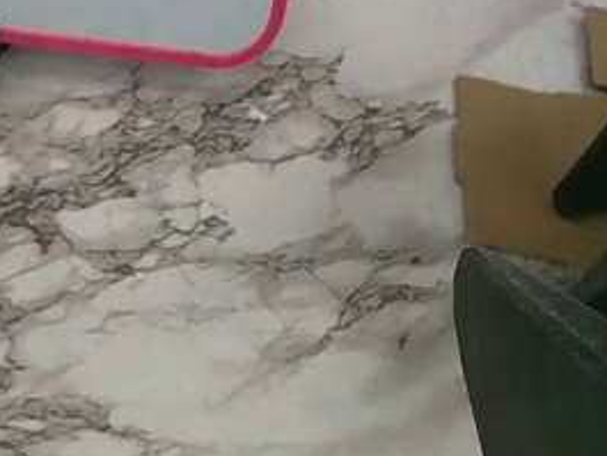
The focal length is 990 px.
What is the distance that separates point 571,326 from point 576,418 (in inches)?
0.46

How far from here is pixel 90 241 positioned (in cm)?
38.2

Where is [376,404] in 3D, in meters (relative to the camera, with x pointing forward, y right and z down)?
(0.386, 0.026, 0.066)

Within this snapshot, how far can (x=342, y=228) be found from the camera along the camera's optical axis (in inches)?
16.31

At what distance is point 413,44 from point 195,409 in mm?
202

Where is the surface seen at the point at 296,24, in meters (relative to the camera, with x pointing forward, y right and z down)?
(0.453, -0.004, -0.094)

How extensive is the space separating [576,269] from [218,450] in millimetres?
174

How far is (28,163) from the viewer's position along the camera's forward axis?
388mm

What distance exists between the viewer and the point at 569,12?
19.70 inches

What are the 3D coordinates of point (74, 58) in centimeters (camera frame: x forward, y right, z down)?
(41.4, -9.9, -7.2)

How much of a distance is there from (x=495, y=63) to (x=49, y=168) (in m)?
0.216

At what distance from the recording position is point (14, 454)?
1.121 feet

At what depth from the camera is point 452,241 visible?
16.75 inches

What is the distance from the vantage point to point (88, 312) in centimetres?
37.0

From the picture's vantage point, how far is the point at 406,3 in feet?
1.561

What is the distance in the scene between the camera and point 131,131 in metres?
0.407
